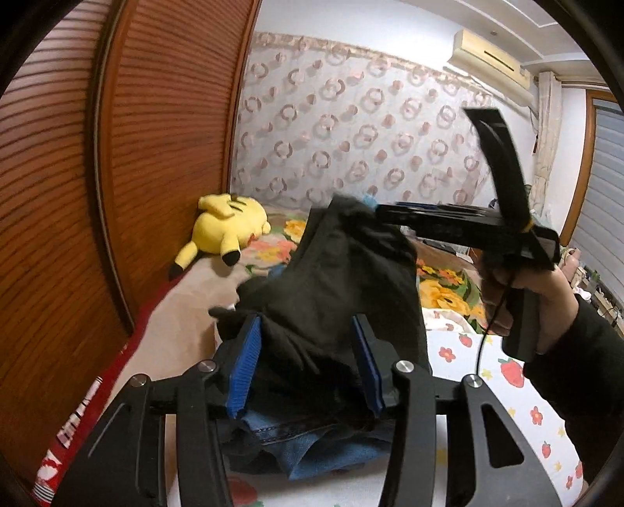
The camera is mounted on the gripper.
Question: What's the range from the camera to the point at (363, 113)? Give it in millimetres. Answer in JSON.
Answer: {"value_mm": 1540}

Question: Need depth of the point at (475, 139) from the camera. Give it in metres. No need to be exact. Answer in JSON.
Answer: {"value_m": 1.44}

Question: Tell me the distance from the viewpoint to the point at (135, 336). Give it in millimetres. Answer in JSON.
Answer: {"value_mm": 453}

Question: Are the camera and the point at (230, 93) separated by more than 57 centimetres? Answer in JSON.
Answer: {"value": true}

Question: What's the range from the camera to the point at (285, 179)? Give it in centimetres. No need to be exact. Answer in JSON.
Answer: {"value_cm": 186}

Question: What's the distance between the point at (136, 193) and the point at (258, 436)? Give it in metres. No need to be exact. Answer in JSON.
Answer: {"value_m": 0.57}

